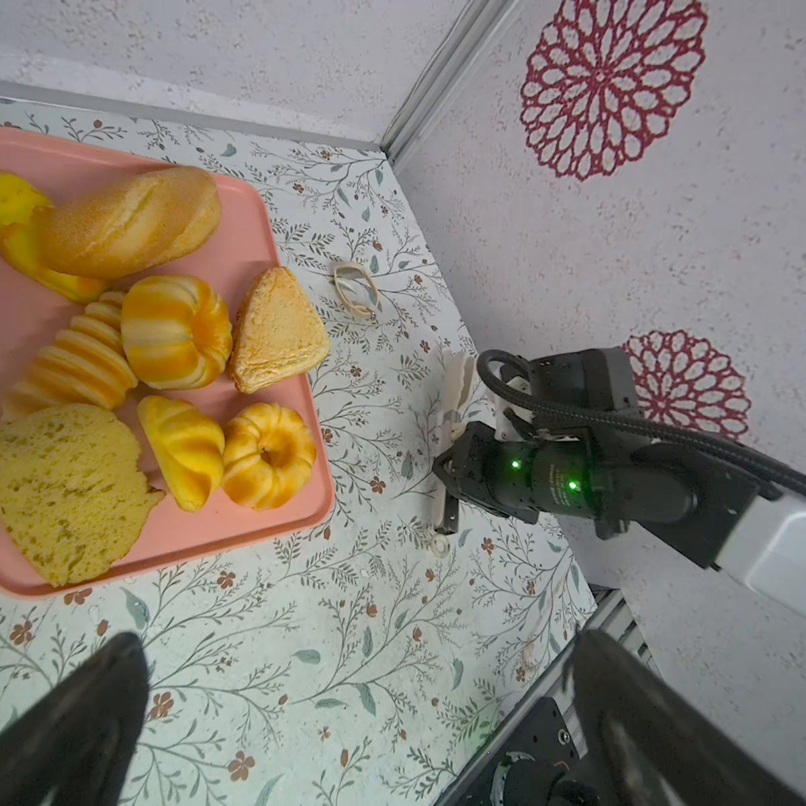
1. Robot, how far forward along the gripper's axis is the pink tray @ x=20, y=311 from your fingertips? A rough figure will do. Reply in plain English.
Still 0.29 m.
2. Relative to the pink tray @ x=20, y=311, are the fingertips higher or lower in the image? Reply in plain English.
The fingertips are lower in the image.
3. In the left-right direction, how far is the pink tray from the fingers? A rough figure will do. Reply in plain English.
0.27 m left to line up with the pink tray.
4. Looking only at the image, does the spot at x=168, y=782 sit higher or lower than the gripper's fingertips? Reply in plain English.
The spot at x=168, y=782 is lower in the image.
